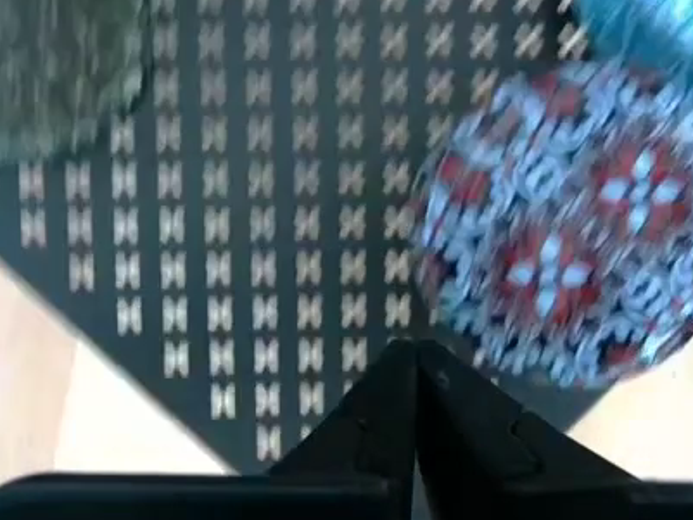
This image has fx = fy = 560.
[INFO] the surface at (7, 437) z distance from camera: 11.0 inches.
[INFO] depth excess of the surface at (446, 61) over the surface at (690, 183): 1.4 inches.
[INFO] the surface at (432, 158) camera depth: 5.5 inches.
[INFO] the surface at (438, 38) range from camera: 5.5 inches.
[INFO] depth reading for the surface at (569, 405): 5.7 inches.
